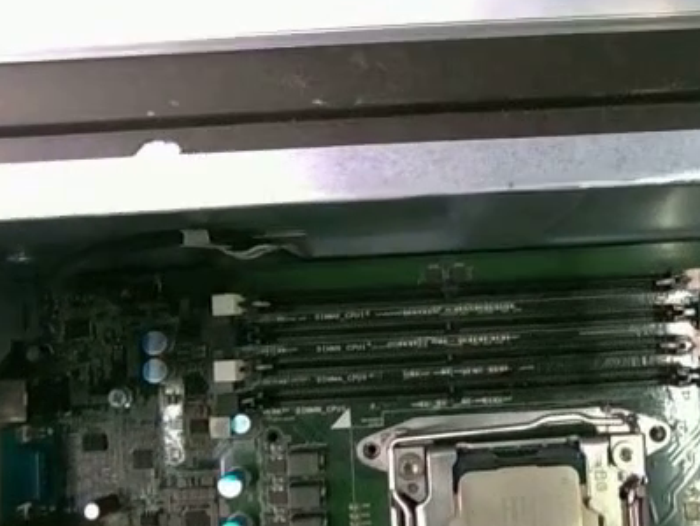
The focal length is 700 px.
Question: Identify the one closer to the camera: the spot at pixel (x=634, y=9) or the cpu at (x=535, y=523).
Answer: the cpu at (x=535, y=523)

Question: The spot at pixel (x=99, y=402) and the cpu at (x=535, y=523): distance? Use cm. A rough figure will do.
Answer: 15 cm

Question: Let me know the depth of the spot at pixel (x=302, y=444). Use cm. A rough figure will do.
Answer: 23 cm

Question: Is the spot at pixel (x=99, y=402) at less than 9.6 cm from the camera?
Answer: nope

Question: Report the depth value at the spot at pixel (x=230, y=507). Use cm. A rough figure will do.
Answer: 23 cm

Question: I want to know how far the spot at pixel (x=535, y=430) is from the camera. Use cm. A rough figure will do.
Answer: 22 cm

